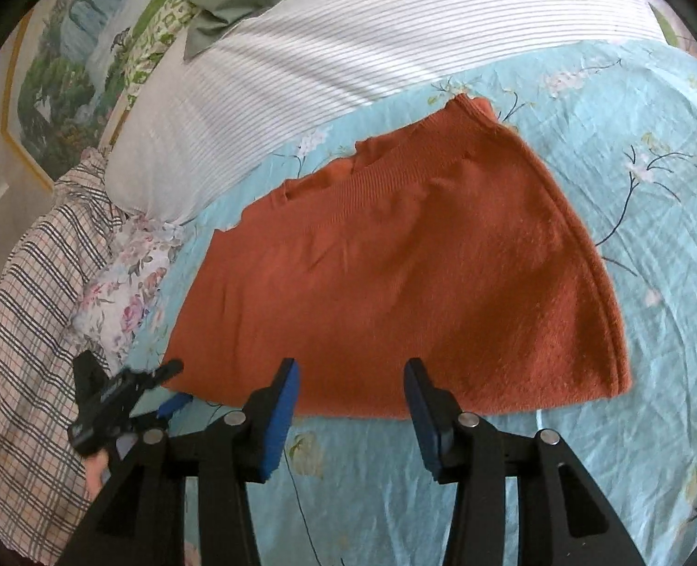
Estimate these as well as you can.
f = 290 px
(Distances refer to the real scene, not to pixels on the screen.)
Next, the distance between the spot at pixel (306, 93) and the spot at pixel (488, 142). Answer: around 14 inches
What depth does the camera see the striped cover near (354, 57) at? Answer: around 14 inches
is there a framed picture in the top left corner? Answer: yes, there is
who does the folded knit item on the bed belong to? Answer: can't tell from the photo
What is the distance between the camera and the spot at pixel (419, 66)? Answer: around 14 inches
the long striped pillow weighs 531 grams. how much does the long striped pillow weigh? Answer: 531 grams
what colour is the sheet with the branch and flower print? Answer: the sheet is light blue.
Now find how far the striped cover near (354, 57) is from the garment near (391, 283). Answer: around 15 inches
